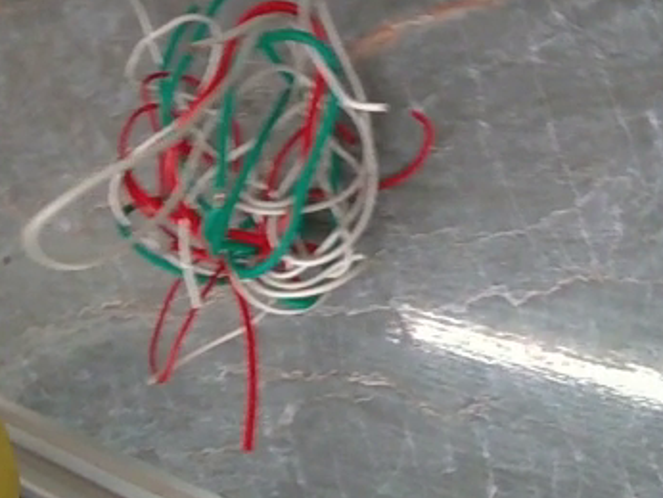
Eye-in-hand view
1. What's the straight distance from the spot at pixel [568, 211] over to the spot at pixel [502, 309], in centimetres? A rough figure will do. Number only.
4
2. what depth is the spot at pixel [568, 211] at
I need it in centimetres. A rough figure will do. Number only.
20
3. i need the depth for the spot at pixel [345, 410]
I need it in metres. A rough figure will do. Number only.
0.26
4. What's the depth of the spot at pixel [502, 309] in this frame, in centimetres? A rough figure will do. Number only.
22
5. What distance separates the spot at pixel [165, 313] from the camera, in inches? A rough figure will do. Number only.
12
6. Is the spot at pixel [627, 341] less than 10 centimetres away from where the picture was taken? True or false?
false
